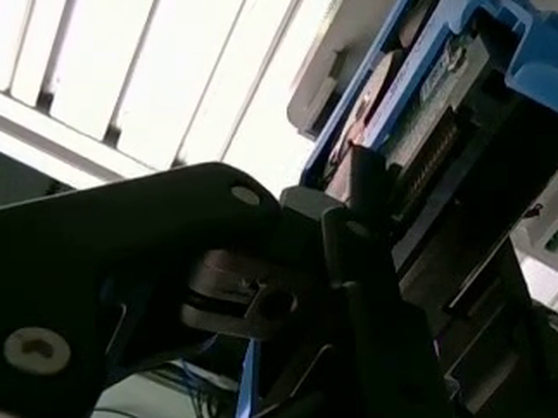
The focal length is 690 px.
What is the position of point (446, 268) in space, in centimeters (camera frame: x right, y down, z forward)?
(3.3, 1.2, 13.1)

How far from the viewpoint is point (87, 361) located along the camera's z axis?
7.3cm

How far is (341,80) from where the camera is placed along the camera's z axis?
35.3 centimetres

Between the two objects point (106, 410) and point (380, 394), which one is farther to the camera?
point (106, 410)

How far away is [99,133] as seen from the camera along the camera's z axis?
0.405m

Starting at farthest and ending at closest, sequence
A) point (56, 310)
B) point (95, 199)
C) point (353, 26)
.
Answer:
point (353, 26)
point (95, 199)
point (56, 310)

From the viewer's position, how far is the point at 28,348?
0.238 ft

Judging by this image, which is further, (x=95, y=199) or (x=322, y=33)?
(x=322, y=33)

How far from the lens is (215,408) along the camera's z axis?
1410 mm

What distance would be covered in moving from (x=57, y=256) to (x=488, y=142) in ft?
0.248

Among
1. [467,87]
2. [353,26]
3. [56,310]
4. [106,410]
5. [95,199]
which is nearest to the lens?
[56,310]

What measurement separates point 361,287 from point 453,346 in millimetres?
44

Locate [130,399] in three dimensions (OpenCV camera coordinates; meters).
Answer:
(-0.306, 0.398, 1.440)

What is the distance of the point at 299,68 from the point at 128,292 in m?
0.282

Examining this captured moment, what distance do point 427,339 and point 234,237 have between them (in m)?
0.033

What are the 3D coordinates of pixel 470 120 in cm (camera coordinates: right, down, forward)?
(3.5, -1.6, 12.5)

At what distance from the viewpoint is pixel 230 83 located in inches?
14.83

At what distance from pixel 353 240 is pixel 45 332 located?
5.2 centimetres

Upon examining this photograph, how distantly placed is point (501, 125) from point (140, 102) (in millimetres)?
297

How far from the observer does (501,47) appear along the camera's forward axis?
0.421 feet

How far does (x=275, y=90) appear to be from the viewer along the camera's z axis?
1.224 ft

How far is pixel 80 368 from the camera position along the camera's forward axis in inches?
2.84
